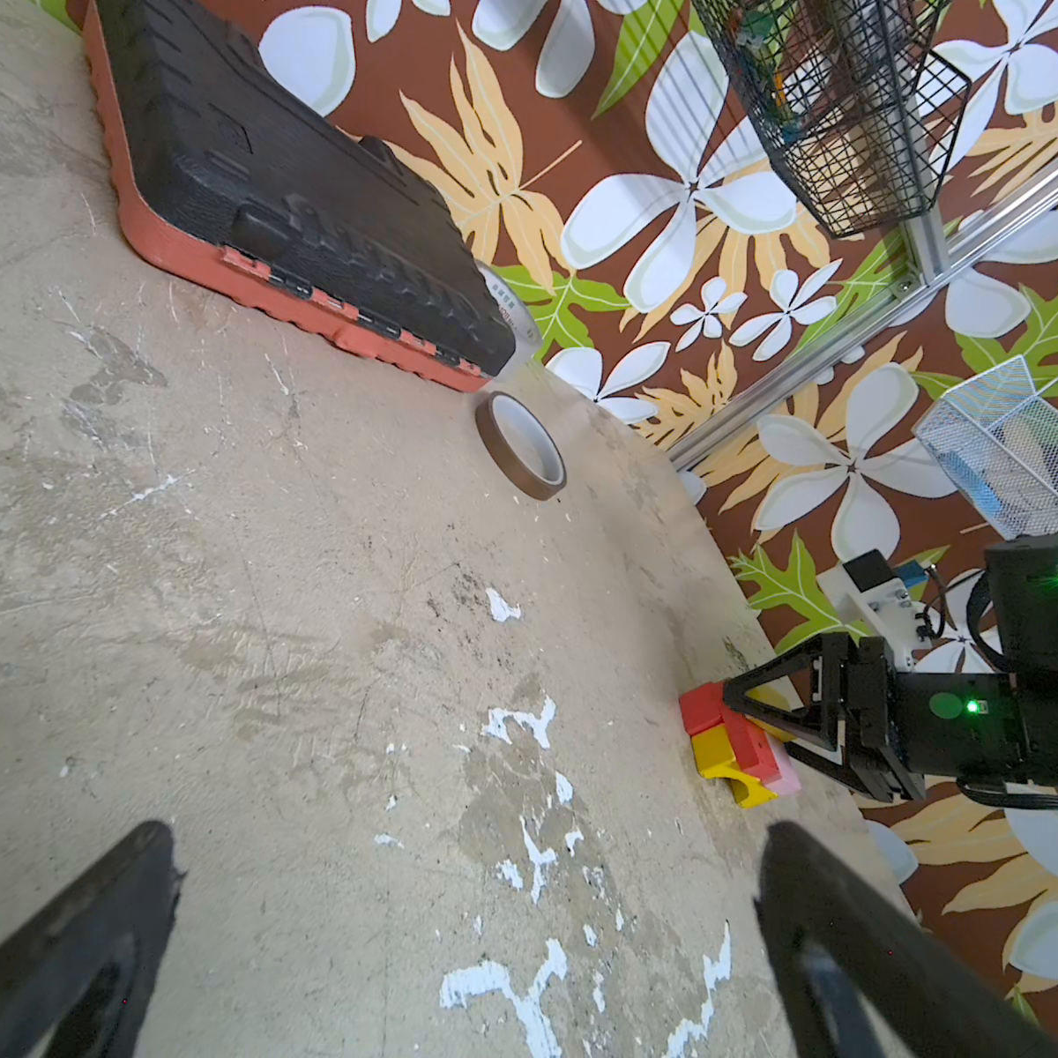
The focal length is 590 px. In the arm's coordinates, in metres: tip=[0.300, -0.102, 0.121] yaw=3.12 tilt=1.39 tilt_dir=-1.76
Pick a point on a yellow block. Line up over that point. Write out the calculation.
Yellow block: pixel (714, 755)
Spot straight below the gripper: (157, 1016)
Offset right in the image ~ 0.327 m
Offset up in the image ~ 0.179 m
Image right, in the arm's axes = (cos(yaw), sin(yaw)) = (cos(3.12), sin(3.12)) = (-1.000, 0.022)
Image up, in the arm's axes = (-sin(yaw), cos(yaw)) = (-0.022, -1.000)
Move = offset right * image right + offset up * image up = 0.327 * (-1.000, 0.022) + 0.179 * (-0.022, -1.000) = (-0.331, -0.172) m
Goal = tip + move = (0.300, -0.102) + (-0.331, -0.172) = (-0.031, -0.274) m
Length of the move = sqrt((-0.331)**2 + (-0.172)**2) = 0.373 m
Lined up before moving (within 0.02 m)? 0.373 >= 0.02, so no
